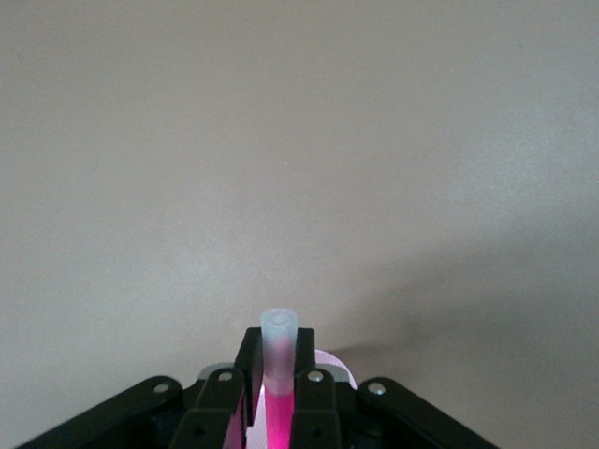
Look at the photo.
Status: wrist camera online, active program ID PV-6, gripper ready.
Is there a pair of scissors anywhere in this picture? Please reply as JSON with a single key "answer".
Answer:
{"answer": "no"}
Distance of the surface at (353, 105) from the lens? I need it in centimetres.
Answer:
33.2
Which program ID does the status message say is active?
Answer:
The active program ID is PV-6.
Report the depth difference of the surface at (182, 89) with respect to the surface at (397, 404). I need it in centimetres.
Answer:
25.0
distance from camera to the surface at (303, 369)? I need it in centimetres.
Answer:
12.6
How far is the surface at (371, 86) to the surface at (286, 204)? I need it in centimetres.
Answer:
13.3
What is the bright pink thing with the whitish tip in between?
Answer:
The two black gripper jaws
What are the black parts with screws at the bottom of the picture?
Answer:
The gripper's jaws
